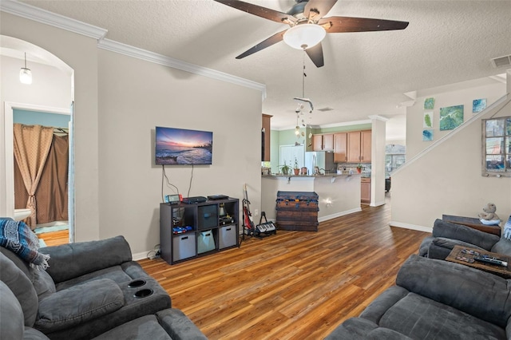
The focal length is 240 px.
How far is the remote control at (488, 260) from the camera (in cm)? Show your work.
Opposite edges: (474, 256), (507, 264)
Actual size across the line of sight ≈ 26.8 cm
Size in the image = sqrt((507 - 474)^2 + (264 - 256)^2) = 34 px
Depth = focal length * actual size / size in the image = 240 * 26.8 / 34 = 189.2 cm
